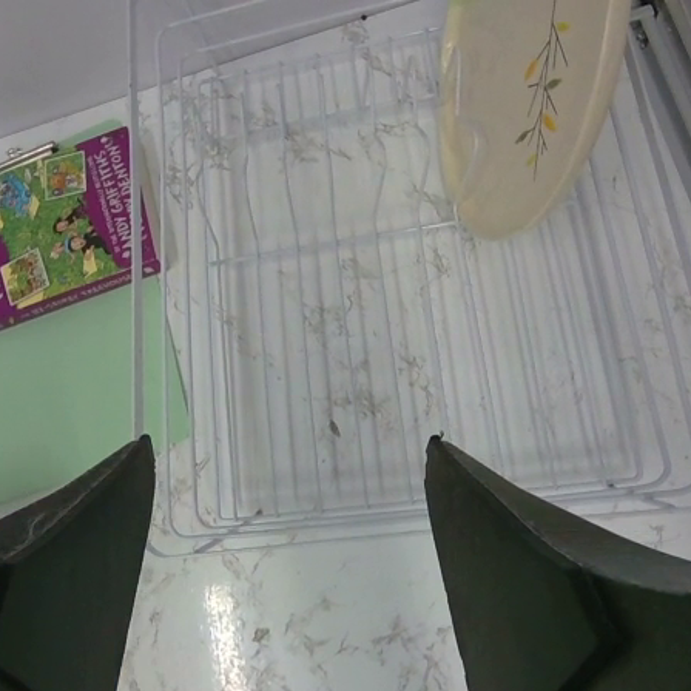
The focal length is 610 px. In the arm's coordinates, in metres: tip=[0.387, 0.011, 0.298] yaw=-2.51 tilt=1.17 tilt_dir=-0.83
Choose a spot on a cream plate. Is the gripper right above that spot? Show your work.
Cream plate: pixel (531, 68)
Where the gripper would land: (388, 516)
Error right in the picture ≈ 0.101 m
Error up in the picture ≈ 0.231 m
Picture right, in the arm's axes = (cos(yaw), sin(yaw)) = (cos(-2.51), sin(-2.51)) = (-0.807, -0.590)
Picture up, in the arm's axes = (-sin(yaw), cos(yaw)) = (0.590, -0.807)
Move = error right × picture right + error up × picture up = 0.101 × (-0.807, -0.590) + 0.231 × (0.590, -0.807) = (0.055, -0.246) m
Goal = tip + move = (0.387, 0.011) + (0.055, -0.246) = (0.442, -0.235) m
Length of the move = √(0.055² + (-0.246)²) = 0.252 m
Lined up (within 0.02 m)? 0.252 ≥ 0.02, so no
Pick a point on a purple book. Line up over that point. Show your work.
Purple book: pixel (33, 239)
Where the gripper would land: (388, 516)
Error right in the picture ≈ -0.282 m
Error up in the picture ≈ 0.227 m
Picture right, in the arm's axes = (cos(yaw), sin(yaw)) = (cos(-2.51), sin(-2.51)) = (-0.807, -0.590)
Picture up, in the arm's axes = (-sin(yaw), cos(yaw)) = (0.590, -0.807)
Move = error right × picture right + error up × picture up = -0.282 × (-0.807, -0.590) + 0.227 × (0.590, -0.807) = (0.362, -0.017) m
Goal = tip + move = (0.387, 0.011) + (0.362, -0.017) = (0.749, -0.006) m
Length of the move = √(0.362² + (-0.017)²) = 0.362 m
Already lined up (within 0.02 m)? 0.362 ≥ 0.02, so no
